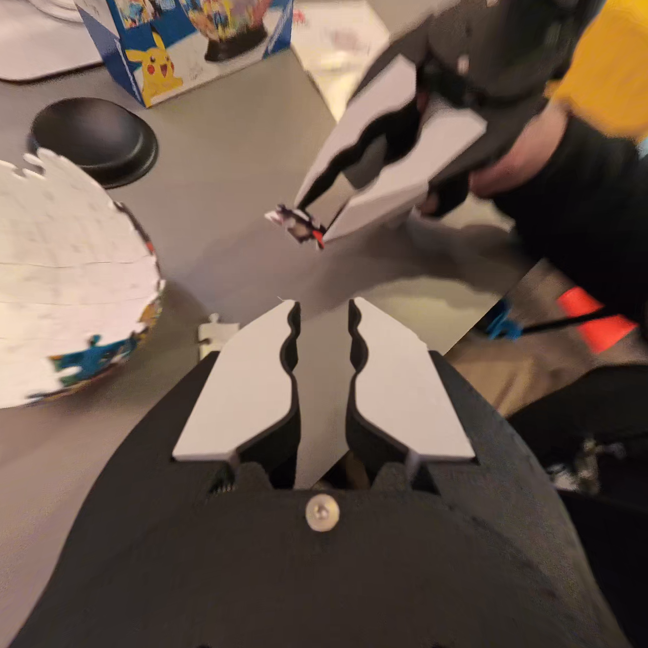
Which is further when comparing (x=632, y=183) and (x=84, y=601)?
(x=632, y=183)

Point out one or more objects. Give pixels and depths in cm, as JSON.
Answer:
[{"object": "puzzle box", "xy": [182, 45], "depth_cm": 23.5}]

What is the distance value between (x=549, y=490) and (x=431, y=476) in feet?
0.076

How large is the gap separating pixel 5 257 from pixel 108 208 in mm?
74

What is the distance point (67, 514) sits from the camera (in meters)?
0.152

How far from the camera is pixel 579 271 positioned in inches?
10.37

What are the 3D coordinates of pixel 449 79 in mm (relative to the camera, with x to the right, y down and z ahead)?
(71, -138, 154)

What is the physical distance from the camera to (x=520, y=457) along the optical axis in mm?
62

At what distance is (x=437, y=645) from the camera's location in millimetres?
36

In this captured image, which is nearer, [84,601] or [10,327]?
[84,601]

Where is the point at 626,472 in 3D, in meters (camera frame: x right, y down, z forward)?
(0.143, 0.070, 0.129)

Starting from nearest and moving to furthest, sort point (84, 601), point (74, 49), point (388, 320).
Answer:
point (84, 601)
point (388, 320)
point (74, 49)

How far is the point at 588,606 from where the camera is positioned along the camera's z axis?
4.2cm

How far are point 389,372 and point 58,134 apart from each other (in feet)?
0.996

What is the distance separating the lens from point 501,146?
143mm

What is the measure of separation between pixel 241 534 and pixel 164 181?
0.272m

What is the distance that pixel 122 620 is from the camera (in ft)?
0.124

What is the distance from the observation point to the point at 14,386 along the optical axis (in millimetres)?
143
